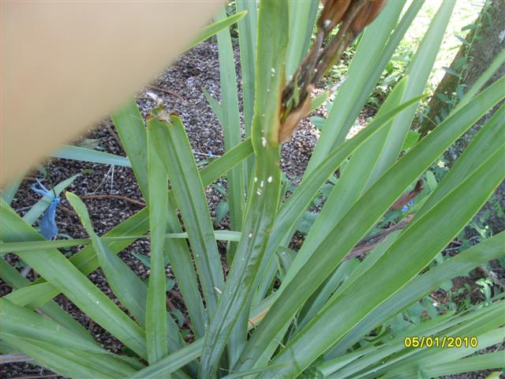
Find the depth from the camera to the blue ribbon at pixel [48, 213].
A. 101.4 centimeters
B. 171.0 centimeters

A. 101.4 centimeters

